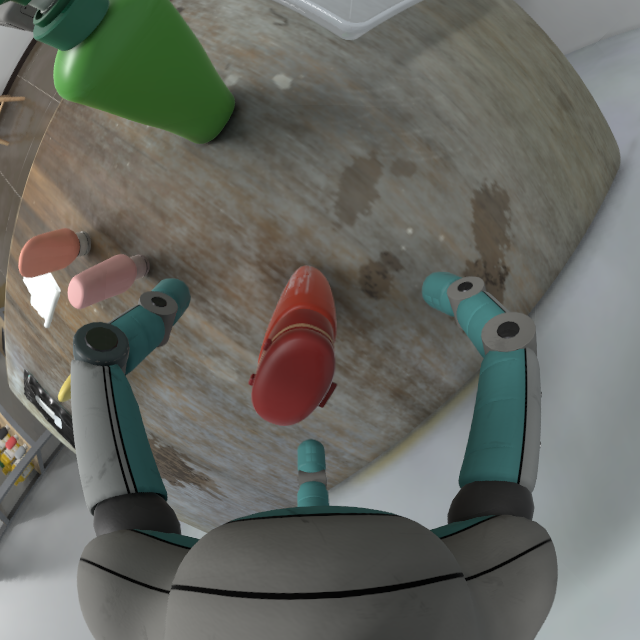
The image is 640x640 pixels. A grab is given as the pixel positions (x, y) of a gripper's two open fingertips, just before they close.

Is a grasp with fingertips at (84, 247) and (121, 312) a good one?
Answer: Yes

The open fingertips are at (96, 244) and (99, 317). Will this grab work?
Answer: Yes

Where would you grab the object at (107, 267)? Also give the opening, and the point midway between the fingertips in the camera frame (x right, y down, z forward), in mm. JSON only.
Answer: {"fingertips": [[84, 267], [115, 297]], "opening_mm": 46, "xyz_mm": [-200, -34, 190]}

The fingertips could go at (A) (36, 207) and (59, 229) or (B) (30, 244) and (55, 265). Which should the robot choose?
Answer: B

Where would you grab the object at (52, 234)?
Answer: [[38, 290], [49, 217]]

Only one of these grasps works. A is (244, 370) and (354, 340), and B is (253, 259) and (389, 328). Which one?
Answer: A

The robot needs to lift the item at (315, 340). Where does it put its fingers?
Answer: [[245, 339], [352, 365]]

